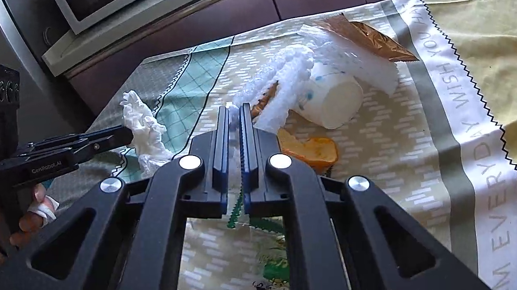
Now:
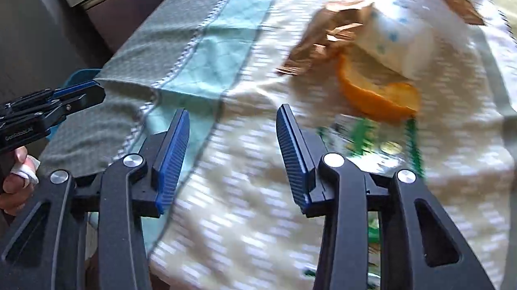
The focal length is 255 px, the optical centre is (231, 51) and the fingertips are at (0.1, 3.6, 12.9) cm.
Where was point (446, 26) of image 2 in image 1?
[370, 73]
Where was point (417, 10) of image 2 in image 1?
[335, 64]
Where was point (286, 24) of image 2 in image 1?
[231, 88]
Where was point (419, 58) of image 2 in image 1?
[339, 110]
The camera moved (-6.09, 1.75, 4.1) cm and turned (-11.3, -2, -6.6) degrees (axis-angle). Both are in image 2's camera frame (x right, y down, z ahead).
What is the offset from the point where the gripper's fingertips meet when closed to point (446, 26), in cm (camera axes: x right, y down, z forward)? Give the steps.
In image 1: (370, 73)
Lens distortion: too large to triangulate
Depth ≈ 17.1 cm
Right of the camera ≈ 19.8 cm
Down from the camera ≈ -2.3 cm
From the fingertips = (right, down, depth) − fingertips = (19.8, -2.3, 17.1) − (0.1, 3.6, 12.9) = (19.7, -5.9, 4.2) cm
If I closed now, would that point be between the fingertips? no
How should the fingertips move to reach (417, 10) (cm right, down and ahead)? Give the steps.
In image 1: (335, 64)
Lens distortion: too large to triangulate
Depth ≈ 18.0 cm
Right of the camera ≈ 16.5 cm
Down from the camera ≈ -3.7 cm
From the fingertips = (right, down, depth) − fingertips = (16.5, -3.7, 18.0) − (0.1, 3.6, 12.9) = (16.4, -7.3, 5.1) cm
If I closed now, would that point be between the fingertips? no
